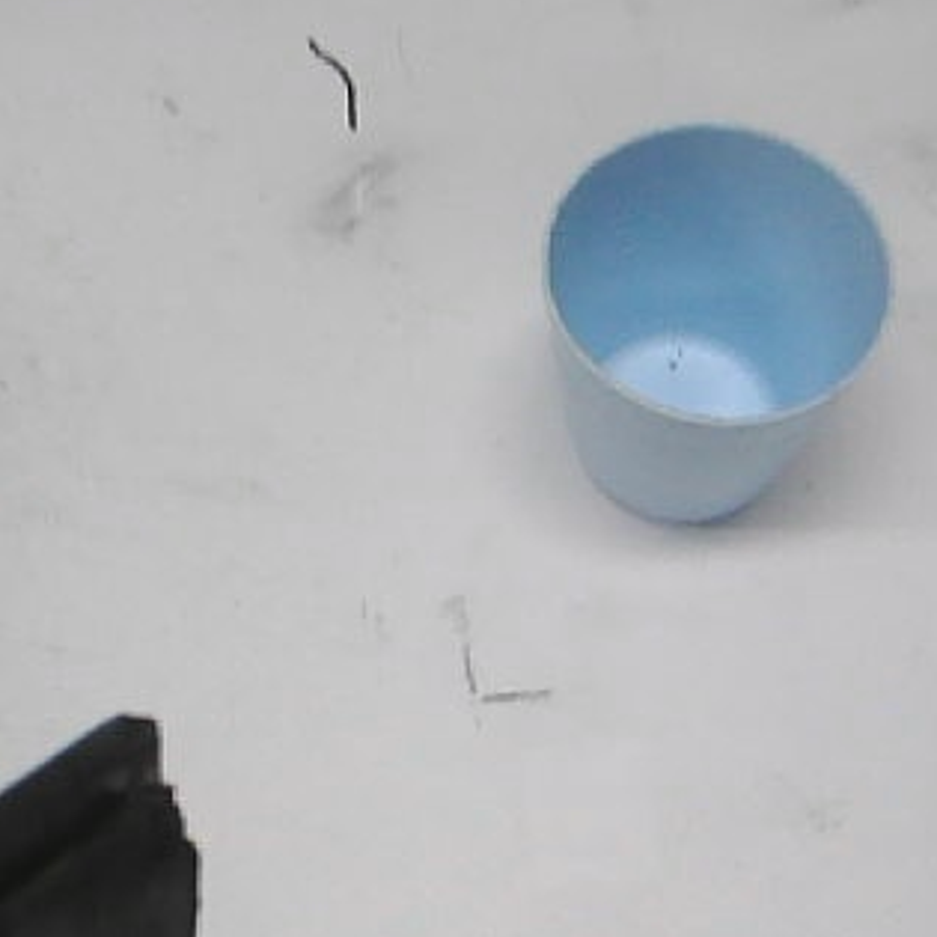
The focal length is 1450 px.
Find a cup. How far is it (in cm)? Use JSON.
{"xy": [718, 266], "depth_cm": 37.0}
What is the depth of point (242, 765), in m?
0.345
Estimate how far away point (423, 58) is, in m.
0.430
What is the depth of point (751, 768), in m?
0.354
